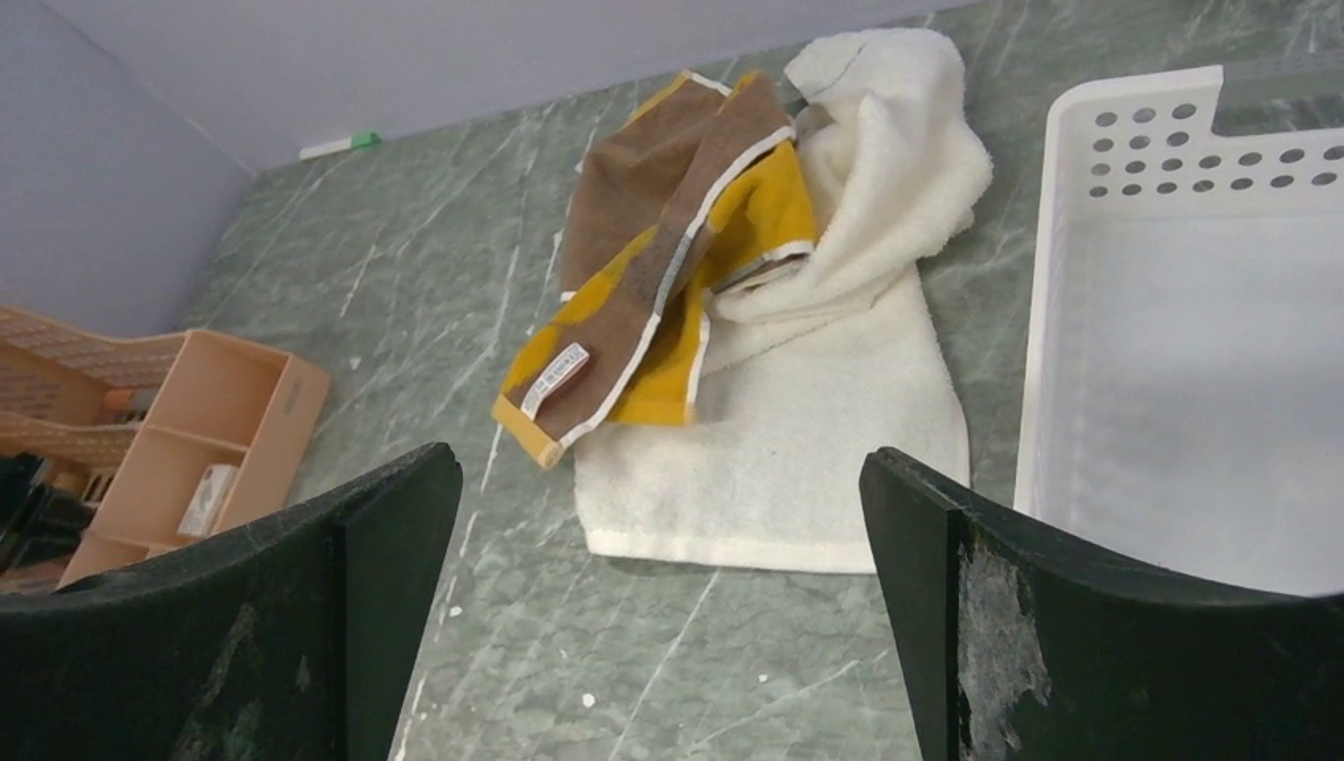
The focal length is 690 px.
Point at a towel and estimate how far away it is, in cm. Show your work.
Position in the image: (693, 222)
Opposite edges: (526, 449), (774, 95)
Size in the image = √((774 − 526)² + (449 − 95)²) = 432 px
Actual size ≈ 24.9 cm
Distance = focal length × actual size / size in the image = 690 × 24.9 / 432 = 39.8 cm
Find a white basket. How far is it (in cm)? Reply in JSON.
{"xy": [1183, 455], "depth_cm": 30.2}
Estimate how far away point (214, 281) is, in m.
0.752
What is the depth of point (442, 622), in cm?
42.4
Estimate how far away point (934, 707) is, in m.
0.106
